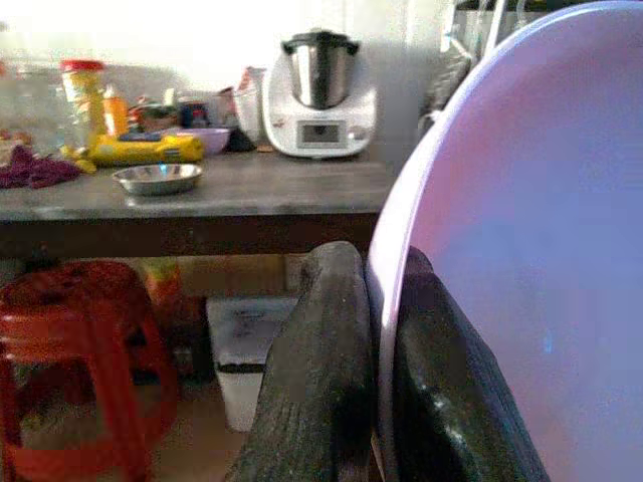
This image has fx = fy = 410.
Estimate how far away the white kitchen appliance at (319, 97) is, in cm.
93.1
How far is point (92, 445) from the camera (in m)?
0.891
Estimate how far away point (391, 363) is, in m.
0.066
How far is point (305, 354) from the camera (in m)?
0.060
